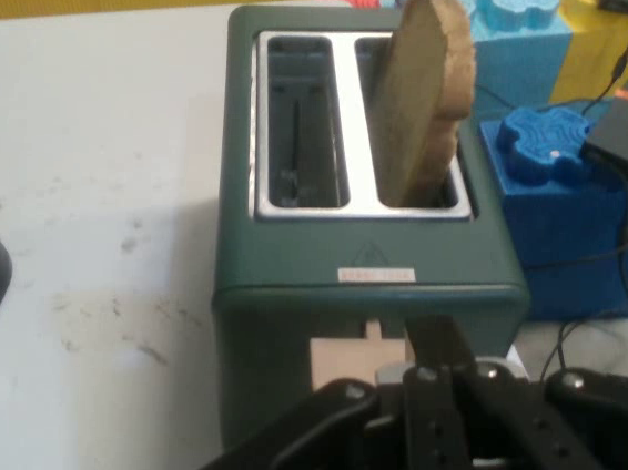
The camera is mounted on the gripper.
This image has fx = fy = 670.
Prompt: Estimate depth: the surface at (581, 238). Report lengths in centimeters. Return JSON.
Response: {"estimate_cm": 95.3}

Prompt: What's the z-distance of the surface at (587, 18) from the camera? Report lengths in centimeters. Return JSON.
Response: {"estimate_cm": 114.7}

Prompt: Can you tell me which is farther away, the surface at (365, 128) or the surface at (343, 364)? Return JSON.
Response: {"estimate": "surface at (365, 128)"}

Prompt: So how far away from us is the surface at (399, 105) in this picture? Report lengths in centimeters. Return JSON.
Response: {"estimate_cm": 33.3}

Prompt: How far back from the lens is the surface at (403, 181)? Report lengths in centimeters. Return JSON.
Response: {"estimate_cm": 31.6}

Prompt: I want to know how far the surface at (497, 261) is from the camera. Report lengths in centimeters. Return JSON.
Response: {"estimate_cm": 26.7}

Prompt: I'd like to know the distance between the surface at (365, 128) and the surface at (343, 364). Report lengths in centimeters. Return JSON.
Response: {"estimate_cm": 12.1}

